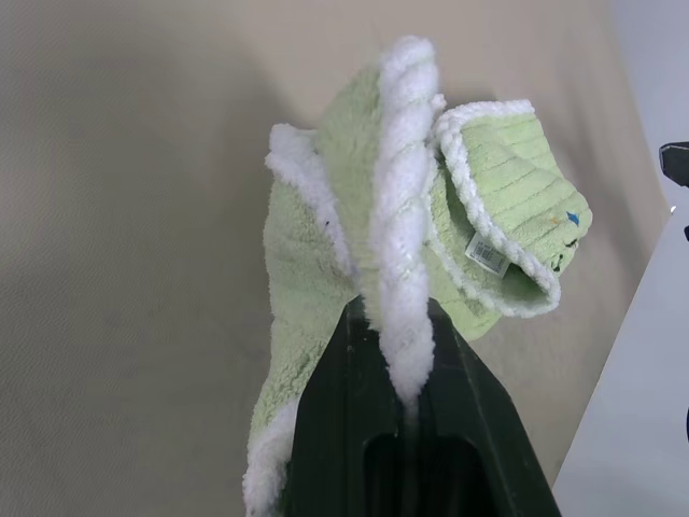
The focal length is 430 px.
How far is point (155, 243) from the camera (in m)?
0.120
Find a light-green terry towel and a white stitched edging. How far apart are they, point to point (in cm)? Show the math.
Light-green terry towel: at (407, 201), depth ≈ 6.7 cm
White stitched edging: at (407, 83), depth ≈ 7.2 cm
Gap across the image ≈ 2.1 cm
Depth gap = 7.2 − 6.7 = 0.5 cm
Total distance = √(gap across the image² + depth gap²) = √(2.1² + 0.5²) = 2.2 cm
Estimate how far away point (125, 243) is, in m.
0.116
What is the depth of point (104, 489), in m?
0.107
